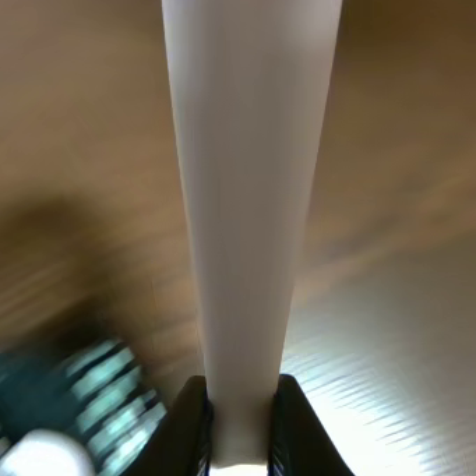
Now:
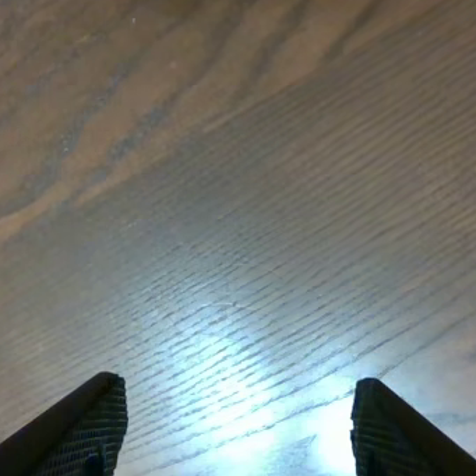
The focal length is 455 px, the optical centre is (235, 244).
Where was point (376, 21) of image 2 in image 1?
out of view
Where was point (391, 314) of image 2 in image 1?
out of view
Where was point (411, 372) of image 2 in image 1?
out of view
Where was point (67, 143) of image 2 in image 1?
[414, 186]
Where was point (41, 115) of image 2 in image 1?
[391, 159]
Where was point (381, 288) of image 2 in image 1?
out of view
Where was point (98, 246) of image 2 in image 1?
[432, 288]
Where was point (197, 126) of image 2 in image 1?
out of view
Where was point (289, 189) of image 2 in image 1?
out of view
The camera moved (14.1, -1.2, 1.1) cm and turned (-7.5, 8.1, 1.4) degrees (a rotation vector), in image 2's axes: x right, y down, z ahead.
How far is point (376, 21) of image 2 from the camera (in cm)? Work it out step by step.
In image 1: out of view, so can't triangulate
Depth by eye ~ 20.5 cm
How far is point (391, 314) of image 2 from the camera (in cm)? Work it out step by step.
In image 1: out of view, so can't triangulate
Depth by eye ~ 24.3 cm
